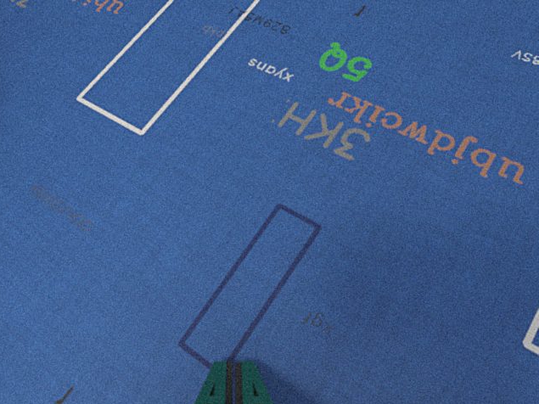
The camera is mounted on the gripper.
In image terms, is the surface at column 491, row 109 left of the end effector?
Options: Yes | No
Answer: No
The surface at column 53, row 137 closer than 0.18 metres to the fingertips?
Options: No | Yes
Answer: Yes
To line the tool tip up with the surface at column 511, row 236, do you move up or down in the image?
Options: down | up
Answer: up
In the direction the gripper is pointing, how far off is the surface at column 491, row 109?
Options: 0.014 metres | 0.028 metres | 0.007 metres | 0.056 metres
Answer: 0.056 metres
Approach-axis distance from fingertips to the surface at column 511, row 236, please.
Answer: 0.020 metres
